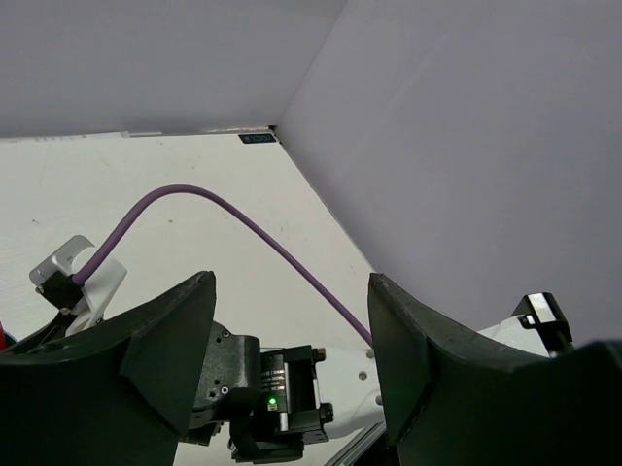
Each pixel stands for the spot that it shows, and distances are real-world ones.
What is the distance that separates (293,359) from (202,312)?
7.67 inches

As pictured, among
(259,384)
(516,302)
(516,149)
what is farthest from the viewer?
(516,302)

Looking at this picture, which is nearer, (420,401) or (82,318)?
(420,401)

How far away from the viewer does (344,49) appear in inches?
34.37

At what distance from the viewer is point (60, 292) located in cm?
23.9

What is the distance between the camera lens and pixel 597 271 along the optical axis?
628 millimetres

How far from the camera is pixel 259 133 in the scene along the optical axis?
39.46 inches

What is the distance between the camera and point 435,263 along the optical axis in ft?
2.726

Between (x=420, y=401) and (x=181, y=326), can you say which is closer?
(x=420, y=401)

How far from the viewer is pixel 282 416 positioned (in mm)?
284

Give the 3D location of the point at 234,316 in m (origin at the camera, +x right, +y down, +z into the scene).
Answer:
(-0.117, 0.136, 0.646)

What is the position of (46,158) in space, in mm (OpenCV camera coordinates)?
(-444, -135, 651)

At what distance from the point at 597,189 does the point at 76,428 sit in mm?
749

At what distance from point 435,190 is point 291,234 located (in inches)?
12.54

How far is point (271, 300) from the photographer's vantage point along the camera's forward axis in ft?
2.302

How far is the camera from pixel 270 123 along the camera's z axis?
1.052 m

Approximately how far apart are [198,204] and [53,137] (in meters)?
0.283
